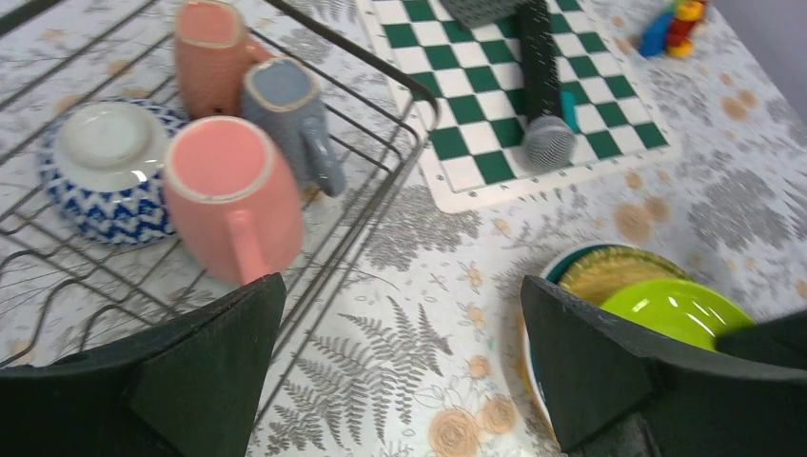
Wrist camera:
Query: Suppose the image were accidentally flipped left-to-right. On which side of centre would the grey-blue ceramic mug at (281, 104) then be, right or left?
Result: right
Query: To centre the dish rack at (102, 290) in the photo, should the camera be panned right or left?
Result: left
Query: Which half of a non-mirrored copy of this photo contains the blue-and-white patterned bowl at (105, 142), right or left?
Result: left
Query: Would panning the wrist camera slightly left bring the blue-and-white patterned bowl at (105, 142) nearer the image centre?
Result: yes
